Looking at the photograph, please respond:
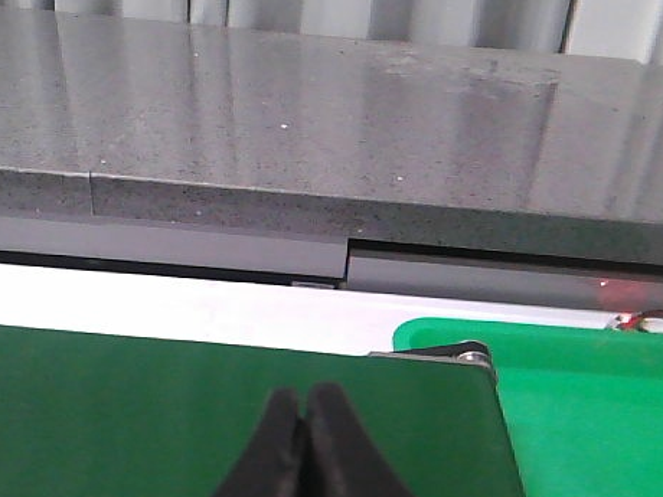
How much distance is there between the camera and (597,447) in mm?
489

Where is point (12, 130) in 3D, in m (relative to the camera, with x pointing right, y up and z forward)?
(-0.298, 0.110, 0.655)

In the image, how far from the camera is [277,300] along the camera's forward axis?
613mm

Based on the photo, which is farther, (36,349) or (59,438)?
(36,349)

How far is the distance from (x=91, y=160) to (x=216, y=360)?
0.277 metres

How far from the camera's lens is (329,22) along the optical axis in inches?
44.53

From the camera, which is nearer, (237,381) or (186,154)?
(237,381)

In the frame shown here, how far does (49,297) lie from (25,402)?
0.229m

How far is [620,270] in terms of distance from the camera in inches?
25.00

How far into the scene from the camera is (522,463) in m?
0.469

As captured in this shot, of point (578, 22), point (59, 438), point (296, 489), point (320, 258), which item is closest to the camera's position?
point (296, 489)

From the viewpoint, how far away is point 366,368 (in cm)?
42.8

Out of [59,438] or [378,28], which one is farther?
[378,28]

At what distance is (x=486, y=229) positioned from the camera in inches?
23.70

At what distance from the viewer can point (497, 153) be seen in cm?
71.6

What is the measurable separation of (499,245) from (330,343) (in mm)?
168

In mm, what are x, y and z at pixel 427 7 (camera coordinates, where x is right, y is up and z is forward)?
(151, 381, 1135)

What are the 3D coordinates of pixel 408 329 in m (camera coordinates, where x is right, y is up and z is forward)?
(0.058, -0.061, 0.534)

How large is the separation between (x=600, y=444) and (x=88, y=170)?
1.460ft

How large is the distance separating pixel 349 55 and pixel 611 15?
0.420 meters

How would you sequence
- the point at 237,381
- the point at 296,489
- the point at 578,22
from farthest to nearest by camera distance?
the point at 578,22, the point at 237,381, the point at 296,489

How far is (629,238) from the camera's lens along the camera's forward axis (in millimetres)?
603

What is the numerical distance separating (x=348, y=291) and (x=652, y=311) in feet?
0.846
